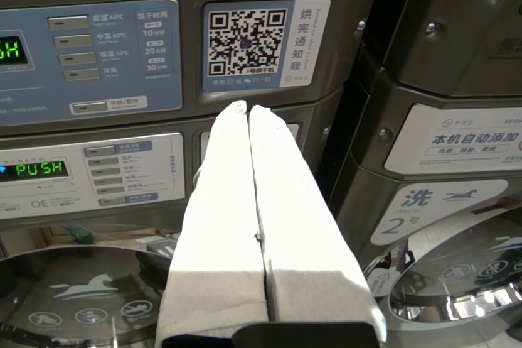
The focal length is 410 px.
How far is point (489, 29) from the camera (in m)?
0.358
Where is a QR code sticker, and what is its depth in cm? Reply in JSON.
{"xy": [247, 30], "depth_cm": 33.0}
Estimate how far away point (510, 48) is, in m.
0.373
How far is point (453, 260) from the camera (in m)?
0.732
